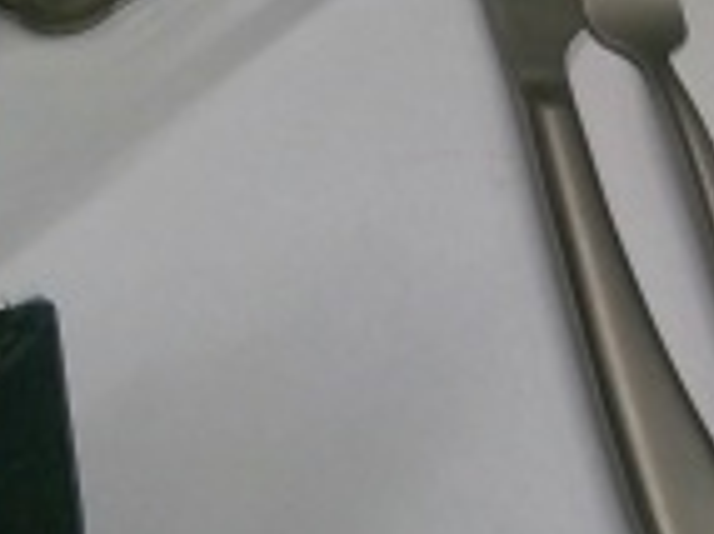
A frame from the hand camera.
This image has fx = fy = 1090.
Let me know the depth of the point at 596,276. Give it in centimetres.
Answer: The camera is 18.4 cm from the point at 596,276.
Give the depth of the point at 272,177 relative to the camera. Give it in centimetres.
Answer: About 20.7 cm.
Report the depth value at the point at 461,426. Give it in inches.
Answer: 6.7 in, roughly.
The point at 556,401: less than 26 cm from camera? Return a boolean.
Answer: True
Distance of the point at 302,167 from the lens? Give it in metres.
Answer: About 0.209 m.
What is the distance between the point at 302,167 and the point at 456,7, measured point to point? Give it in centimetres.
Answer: Around 6.2 cm.
